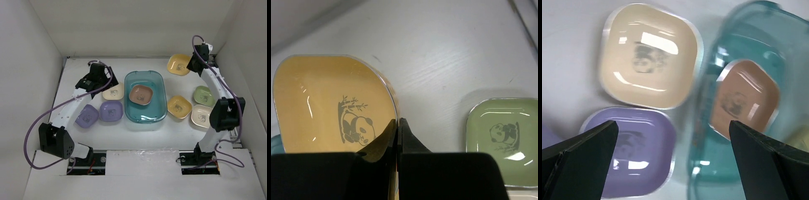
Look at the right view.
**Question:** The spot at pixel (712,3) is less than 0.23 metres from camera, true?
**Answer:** Nope.

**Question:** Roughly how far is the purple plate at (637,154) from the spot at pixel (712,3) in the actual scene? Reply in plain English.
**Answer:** Best guess: 0.297 metres.

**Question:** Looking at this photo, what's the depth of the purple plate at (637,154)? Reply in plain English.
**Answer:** 0.326 metres from the camera.

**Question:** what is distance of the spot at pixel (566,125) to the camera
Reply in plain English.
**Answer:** Around 0.286 metres.

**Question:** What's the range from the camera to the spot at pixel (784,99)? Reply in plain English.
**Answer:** About 0.420 metres from the camera.

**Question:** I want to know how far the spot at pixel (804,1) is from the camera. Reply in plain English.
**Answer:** 0.407 metres, roughly.

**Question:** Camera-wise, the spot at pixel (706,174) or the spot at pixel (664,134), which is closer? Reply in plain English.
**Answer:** The spot at pixel (664,134) is in front.

